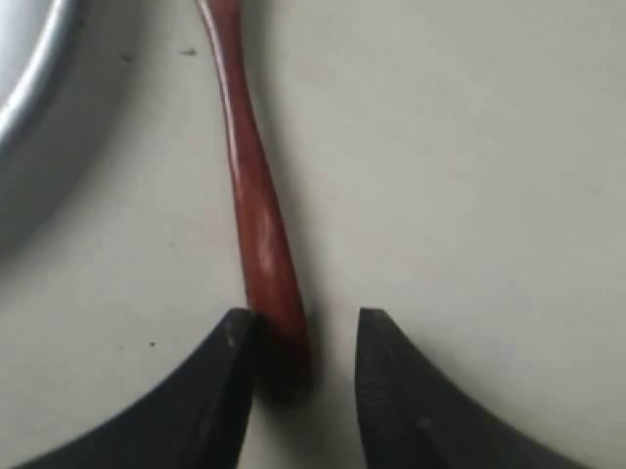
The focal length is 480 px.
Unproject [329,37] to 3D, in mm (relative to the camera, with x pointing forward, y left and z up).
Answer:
(139, -5, 51)

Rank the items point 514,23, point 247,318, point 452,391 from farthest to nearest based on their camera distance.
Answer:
point 514,23
point 247,318
point 452,391

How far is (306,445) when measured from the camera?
4.94 inches

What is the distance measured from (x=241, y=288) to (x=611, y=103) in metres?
0.13

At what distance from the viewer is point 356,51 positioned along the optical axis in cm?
14.0

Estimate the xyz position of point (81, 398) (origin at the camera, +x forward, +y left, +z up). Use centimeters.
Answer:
(11.5, 5.4, -4.4)

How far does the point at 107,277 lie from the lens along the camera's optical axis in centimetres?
12.0

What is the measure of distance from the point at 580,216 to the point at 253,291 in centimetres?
10.4

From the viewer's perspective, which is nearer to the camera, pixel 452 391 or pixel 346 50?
pixel 452 391

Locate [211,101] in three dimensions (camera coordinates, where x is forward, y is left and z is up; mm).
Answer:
(130, 27, 30)

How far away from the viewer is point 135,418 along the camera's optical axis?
0.07m

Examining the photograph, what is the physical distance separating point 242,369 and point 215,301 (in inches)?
1.26

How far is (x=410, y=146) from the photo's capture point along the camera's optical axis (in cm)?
14.1

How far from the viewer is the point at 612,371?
14.7 cm

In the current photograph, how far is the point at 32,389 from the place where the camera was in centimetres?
11.4

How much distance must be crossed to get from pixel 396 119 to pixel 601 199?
0.07m

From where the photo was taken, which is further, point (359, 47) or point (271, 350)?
point (359, 47)

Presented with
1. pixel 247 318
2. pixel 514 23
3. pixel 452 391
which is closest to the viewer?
pixel 452 391

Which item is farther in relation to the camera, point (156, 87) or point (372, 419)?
point (156, 87)

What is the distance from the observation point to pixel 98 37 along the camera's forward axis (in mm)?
126

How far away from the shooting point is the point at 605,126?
6.13 inches

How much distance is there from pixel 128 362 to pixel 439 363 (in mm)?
82

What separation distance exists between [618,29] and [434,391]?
14.6cm
